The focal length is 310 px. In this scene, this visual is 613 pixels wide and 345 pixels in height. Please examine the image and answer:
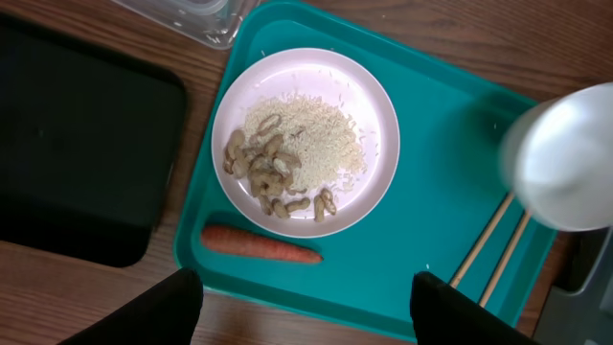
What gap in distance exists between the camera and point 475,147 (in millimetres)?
348

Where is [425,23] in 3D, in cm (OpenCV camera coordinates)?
(12.4, -15.7, 32.2)

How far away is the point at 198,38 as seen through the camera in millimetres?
298

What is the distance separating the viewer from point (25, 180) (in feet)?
0.98

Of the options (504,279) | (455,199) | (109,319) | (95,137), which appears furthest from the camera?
(504,279)

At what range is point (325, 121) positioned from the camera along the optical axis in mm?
315

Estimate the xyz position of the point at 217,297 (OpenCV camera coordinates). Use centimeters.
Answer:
(-9.9, 13.7, 34.2)

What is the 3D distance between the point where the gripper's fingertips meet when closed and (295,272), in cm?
26.2

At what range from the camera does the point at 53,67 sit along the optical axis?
0.28 m

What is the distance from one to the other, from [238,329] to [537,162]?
0.36 meters

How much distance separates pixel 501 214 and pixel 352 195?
18.5 cm

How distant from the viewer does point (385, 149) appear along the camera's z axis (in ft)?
1.06

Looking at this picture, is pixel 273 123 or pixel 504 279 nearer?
pixel 273 123

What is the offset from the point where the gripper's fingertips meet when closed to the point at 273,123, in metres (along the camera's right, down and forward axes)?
(-0.033, -0.083, 0.212)

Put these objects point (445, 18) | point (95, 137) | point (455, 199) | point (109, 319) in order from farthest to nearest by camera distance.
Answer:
1. point (455, 199)
2. point (445, 18)
3. point (95, 137)
4. point (109, 319)

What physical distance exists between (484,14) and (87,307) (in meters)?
0.52

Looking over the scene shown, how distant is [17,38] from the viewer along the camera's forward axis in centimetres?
27.8

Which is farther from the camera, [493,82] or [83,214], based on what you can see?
[493,82]

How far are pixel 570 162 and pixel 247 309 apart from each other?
0.36 metres

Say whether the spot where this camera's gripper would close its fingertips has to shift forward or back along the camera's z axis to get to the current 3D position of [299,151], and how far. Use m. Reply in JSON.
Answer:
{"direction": "forward", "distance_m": 0.212}

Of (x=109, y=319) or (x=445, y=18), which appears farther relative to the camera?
(x=445, y=18)

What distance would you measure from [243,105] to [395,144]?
157 mm

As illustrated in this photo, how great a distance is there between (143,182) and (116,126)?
60mm

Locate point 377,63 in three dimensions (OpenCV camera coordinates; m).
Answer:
(0.073, -0.113, 0.321)

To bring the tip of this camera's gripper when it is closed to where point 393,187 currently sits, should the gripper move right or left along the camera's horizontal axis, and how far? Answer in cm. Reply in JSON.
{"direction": "right", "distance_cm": 9.6}

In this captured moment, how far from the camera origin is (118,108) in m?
0.30

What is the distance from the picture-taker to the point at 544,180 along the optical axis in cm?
30.4
